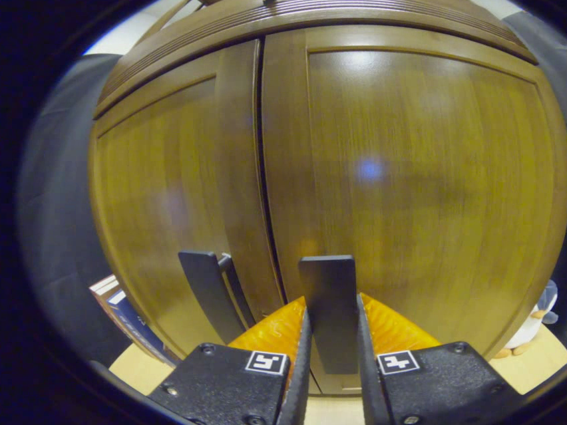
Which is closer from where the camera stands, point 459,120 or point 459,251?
point 459,120

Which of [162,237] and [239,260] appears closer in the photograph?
[239,260]

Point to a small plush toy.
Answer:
(531,329)

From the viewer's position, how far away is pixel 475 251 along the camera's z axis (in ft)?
0.37

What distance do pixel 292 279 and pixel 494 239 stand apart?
163 mm

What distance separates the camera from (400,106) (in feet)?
0.35

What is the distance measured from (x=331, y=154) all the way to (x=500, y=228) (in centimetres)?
15.0

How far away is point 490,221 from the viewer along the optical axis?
0.10 m

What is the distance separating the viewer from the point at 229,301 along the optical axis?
0.13 m

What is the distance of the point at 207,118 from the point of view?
0.14 m

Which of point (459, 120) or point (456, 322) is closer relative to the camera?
point (459, 120)

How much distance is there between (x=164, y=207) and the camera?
17.4cm

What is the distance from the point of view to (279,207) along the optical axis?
131 millimetres

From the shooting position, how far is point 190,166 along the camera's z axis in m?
0.15

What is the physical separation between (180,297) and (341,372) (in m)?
0.18

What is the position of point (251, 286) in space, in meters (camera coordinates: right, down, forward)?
(-0.026, 0.062, 0.151)

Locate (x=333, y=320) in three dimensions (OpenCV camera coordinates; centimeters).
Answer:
(2.7, 7.5, 11.3)

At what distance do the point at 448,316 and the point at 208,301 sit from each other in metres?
0.21
